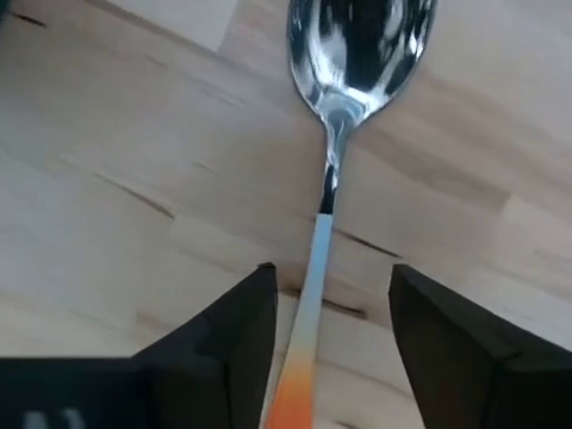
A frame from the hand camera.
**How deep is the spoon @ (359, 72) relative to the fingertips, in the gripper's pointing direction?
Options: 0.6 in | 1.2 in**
0.6 in

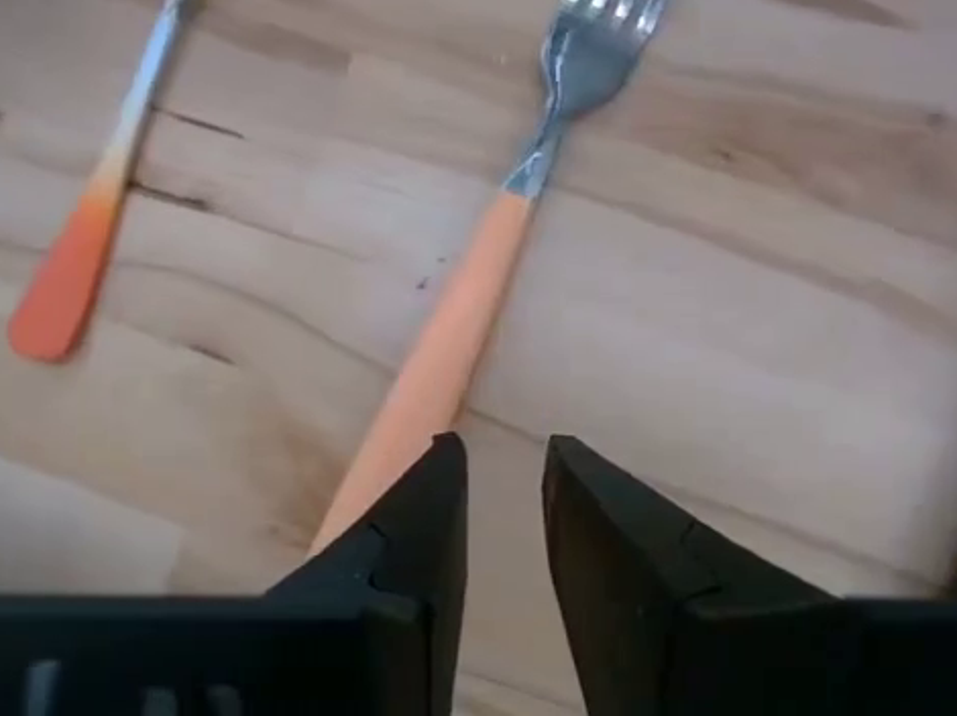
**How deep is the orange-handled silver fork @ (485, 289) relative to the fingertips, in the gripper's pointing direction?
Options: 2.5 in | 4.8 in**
2.5 in

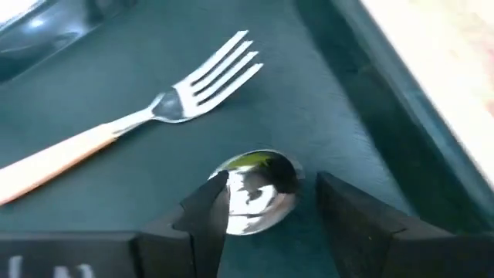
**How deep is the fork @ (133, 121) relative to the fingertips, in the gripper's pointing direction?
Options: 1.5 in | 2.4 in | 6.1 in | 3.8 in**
1.5 in

